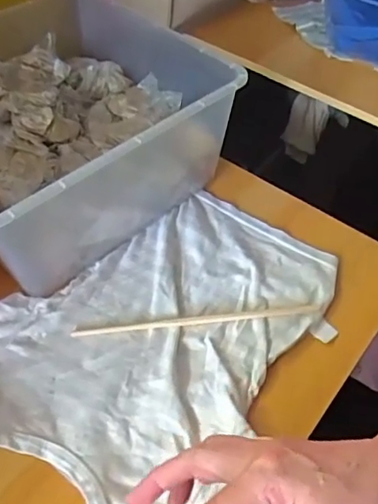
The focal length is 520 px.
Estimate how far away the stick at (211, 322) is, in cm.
48.0
